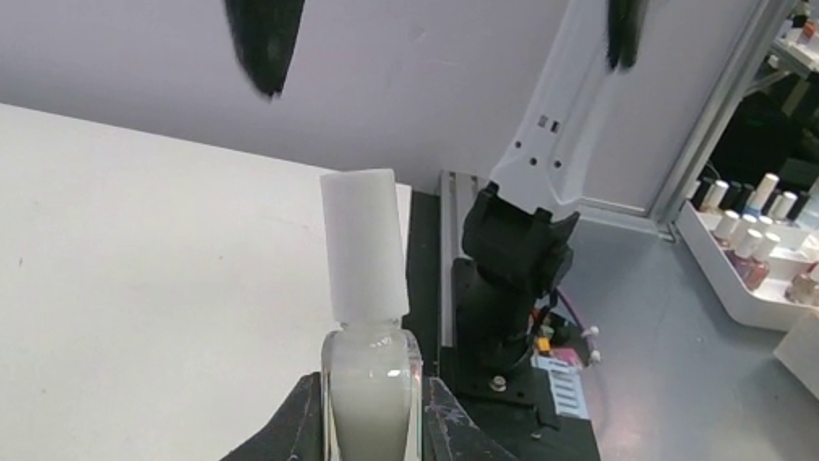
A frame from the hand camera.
If the white cap at (362, 215) were spun around to face directly away from the small bottle at (808, 291), which side of the picture would it be facing, right or left?
[1] left
[2] right
Answer: [1] left
Suppose we store range-from-camera for the white cap at (362, 215) and the small bottle at (808, 291). Which gets the maximum of the two ranges, the white cap at (362, 215) or the small bottle at (808, 291)?
[1] the small bottle
[2] the white cap
Answer: [1] the small bottle
In pixel coordinates, is x of the small bottle at (808, 291) minus x of the white cap at (362, 215) positive or negative?
[1] positive
[2] negative
Answer: [1] positive
